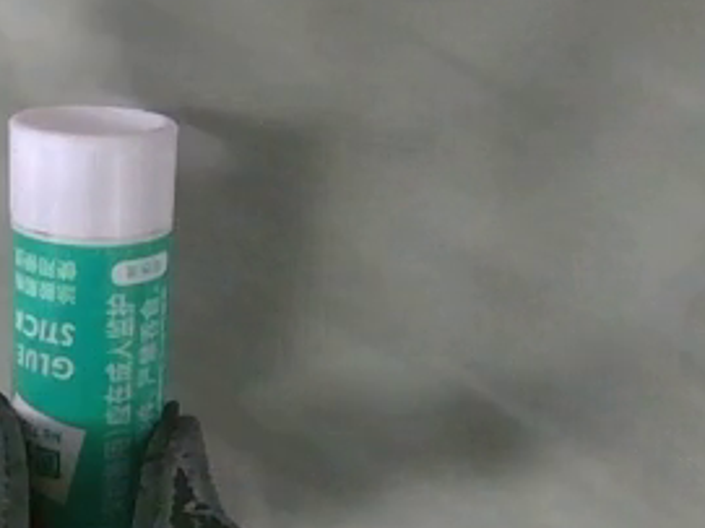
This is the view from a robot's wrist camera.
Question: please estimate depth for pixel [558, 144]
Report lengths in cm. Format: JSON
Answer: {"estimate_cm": 15.3}

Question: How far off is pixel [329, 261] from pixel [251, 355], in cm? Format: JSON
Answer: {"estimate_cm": 1.8}

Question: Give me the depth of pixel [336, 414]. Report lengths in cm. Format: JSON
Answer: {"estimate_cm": 16.4}

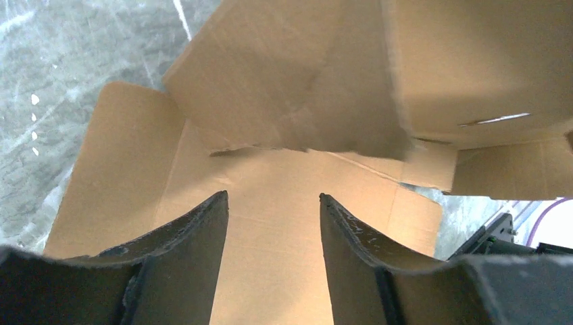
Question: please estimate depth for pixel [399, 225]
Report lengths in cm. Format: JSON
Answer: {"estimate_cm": 35.8}

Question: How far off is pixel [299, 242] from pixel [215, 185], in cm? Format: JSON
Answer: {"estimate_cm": 10.1}

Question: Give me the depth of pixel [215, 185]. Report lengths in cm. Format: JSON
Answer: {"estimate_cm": 22.8}

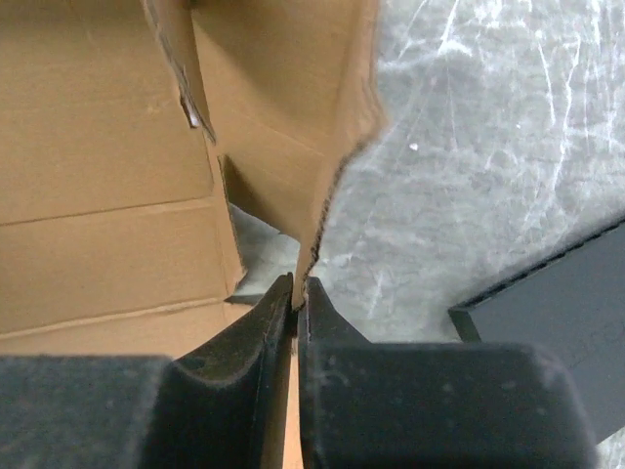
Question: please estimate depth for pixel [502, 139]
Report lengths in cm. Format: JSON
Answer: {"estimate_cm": 27.4}

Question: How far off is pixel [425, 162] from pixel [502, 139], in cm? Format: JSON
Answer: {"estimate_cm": 5.7}

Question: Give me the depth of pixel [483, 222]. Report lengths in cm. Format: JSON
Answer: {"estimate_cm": 26.6}

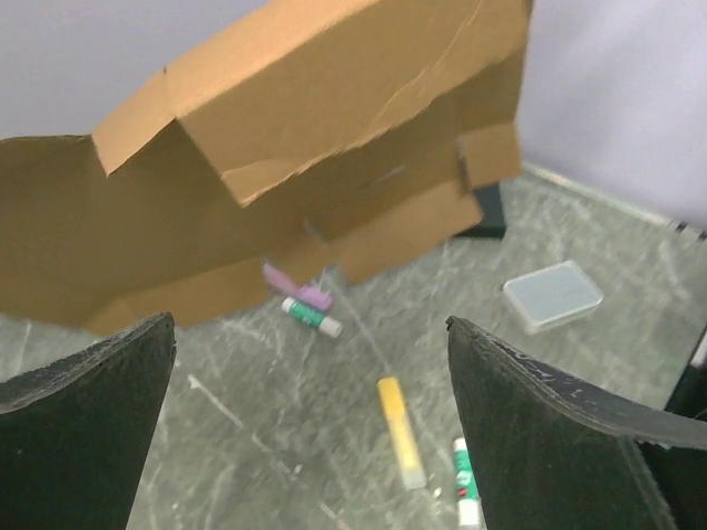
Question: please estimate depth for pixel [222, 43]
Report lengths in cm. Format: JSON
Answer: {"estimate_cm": 24.4}

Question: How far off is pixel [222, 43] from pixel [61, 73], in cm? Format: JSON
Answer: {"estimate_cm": 43.6}

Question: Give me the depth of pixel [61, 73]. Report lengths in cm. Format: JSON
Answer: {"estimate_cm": 55.3}

